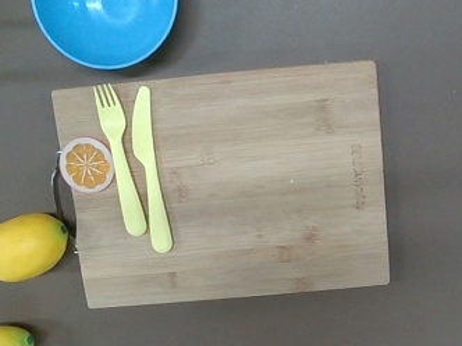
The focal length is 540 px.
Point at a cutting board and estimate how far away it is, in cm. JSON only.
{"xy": [249, 185], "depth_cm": 56.2}
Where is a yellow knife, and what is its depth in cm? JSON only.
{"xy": [155, 171], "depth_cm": 55.8}
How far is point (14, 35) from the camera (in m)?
0.549
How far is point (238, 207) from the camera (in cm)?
56.6
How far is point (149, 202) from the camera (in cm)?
56.3
